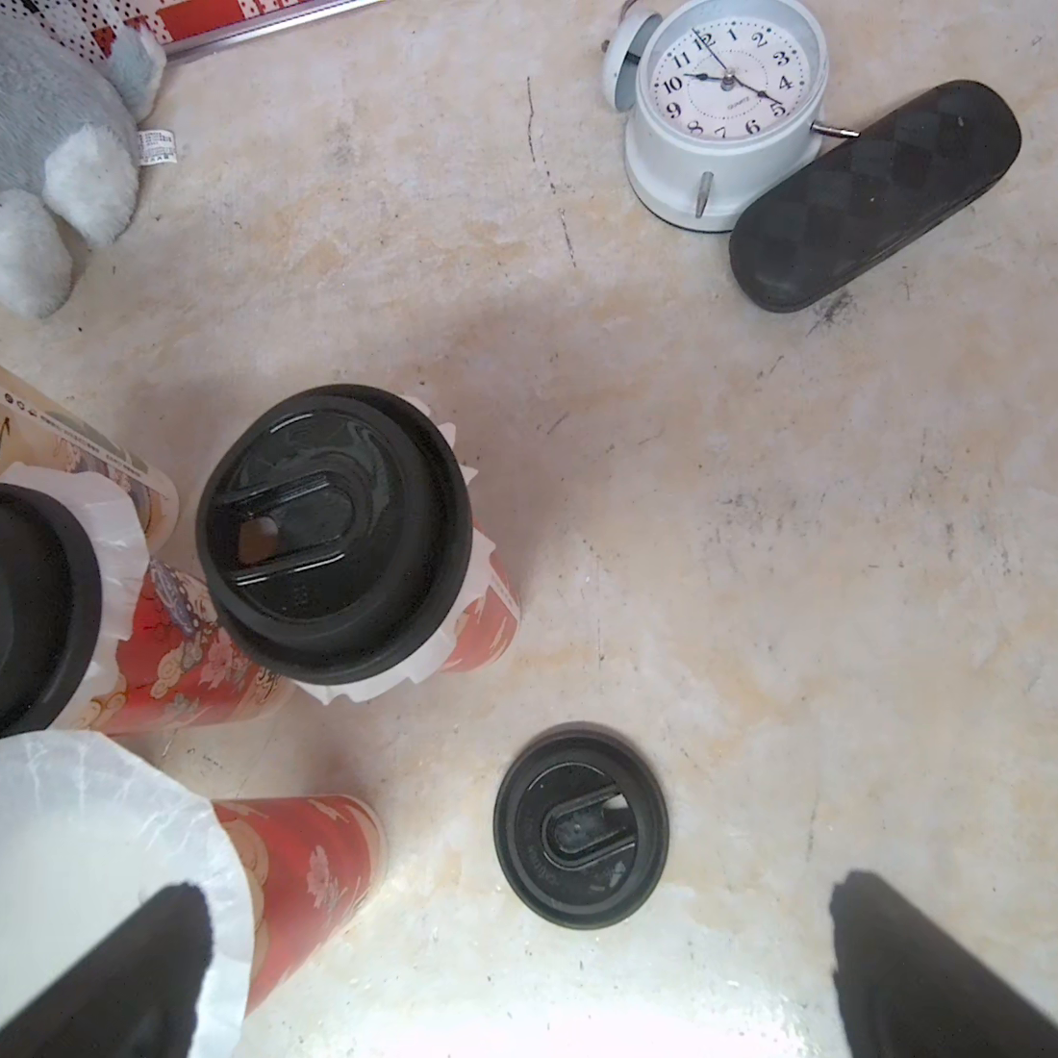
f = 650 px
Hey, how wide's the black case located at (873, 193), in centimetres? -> Around 6.4 centimetres, I'd say.
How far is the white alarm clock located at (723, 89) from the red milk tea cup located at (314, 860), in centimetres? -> I'd say 42.7 centimetres.
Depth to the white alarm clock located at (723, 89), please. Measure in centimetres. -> Estimated at 36.5 centimetres.
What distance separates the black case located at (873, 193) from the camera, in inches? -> Somewhere near 13.7 inches.
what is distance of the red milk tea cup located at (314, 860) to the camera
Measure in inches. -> I'd estimate 10.5 inches.
